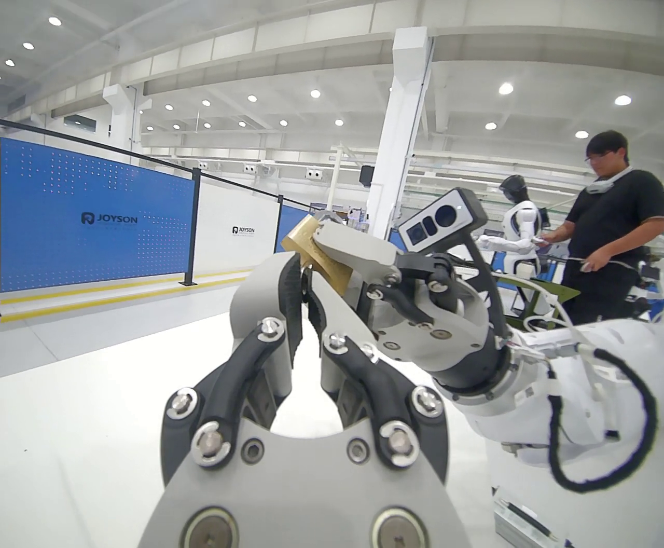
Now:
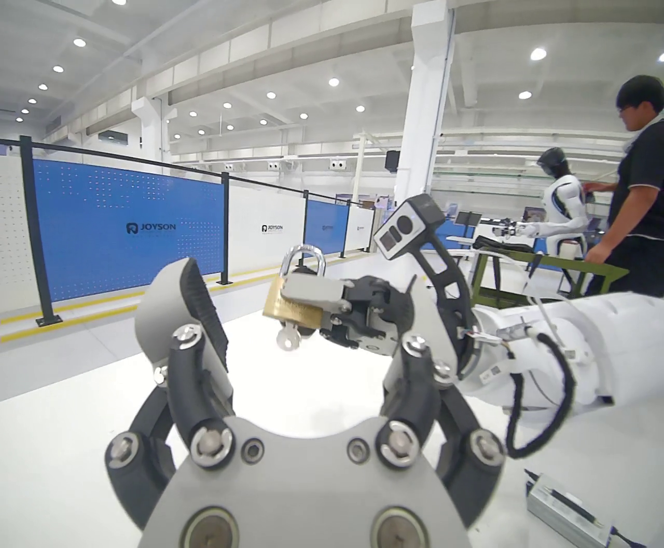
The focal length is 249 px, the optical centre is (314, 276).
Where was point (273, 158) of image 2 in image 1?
[249, 161]
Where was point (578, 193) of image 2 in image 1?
[534, 218]
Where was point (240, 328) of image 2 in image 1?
[201, 330]
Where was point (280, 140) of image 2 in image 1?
[258, 144]
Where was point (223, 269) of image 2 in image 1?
[188, 269]
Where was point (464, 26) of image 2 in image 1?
[440, 55]
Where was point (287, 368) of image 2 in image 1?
hidden
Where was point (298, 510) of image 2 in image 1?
on the gripper
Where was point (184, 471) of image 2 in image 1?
on the gripper
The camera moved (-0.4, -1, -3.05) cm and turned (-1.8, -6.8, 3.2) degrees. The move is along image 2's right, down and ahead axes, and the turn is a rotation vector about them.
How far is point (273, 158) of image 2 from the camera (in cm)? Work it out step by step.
Match in image 1: (249, 161)
Lens distortion: small
Corrected for the turn = (249, 161) rotated by (1.8, 6.8, -3.2) degrees = (273, 157)
Shift in y = 157 - 158 = -1 px, too small to triangulate
Depth ≈ 715.7 cm
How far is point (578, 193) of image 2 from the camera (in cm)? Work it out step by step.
Match in image 1: (534, 218)
Lens distortion: too large to triangulate
Depth ≈ 161.0 cm
